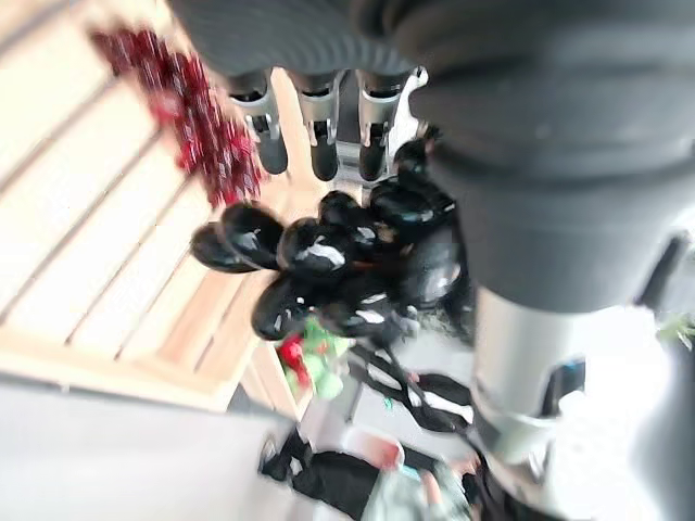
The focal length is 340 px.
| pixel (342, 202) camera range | 4.4 inches |
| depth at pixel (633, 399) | 6.2 inches |
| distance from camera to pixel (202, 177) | 15.6 inches |
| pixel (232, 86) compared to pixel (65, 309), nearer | pixel (232, 86) |
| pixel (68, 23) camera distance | 9.8 inches |
